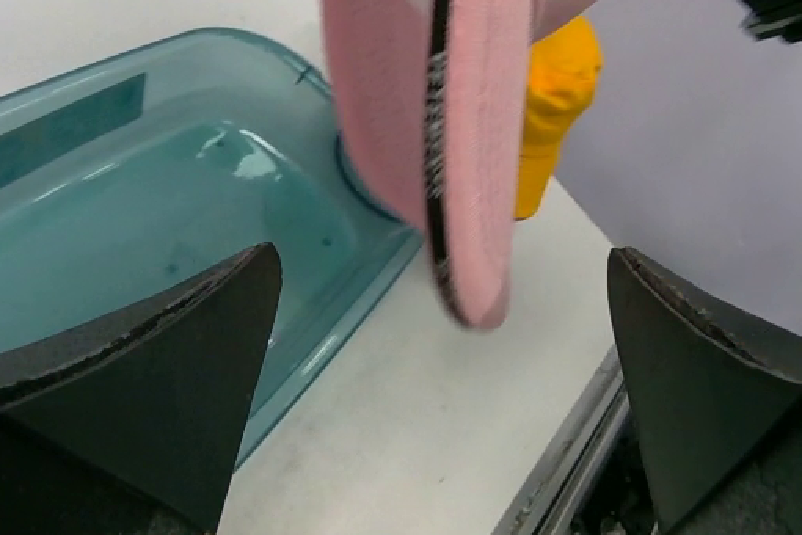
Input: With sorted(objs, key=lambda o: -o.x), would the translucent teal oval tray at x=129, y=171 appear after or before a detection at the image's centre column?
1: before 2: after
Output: 2
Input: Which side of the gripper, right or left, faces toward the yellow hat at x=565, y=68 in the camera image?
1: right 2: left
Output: 1
